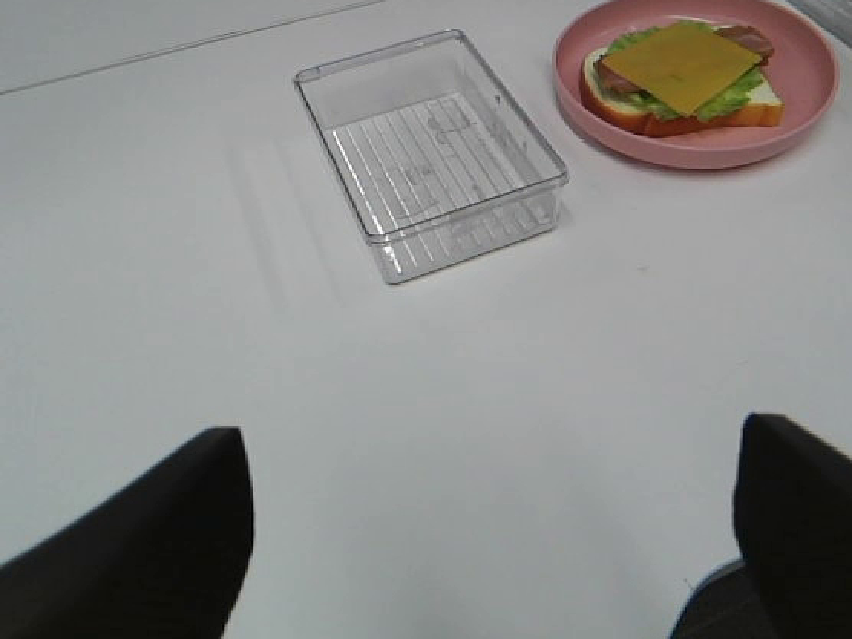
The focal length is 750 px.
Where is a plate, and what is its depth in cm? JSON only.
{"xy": [802, 71], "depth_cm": 58.1}
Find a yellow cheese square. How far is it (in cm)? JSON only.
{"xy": [685, 63], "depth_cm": 55.8}
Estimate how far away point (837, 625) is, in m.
0.092
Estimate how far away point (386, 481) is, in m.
0.387
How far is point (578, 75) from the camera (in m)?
0.602
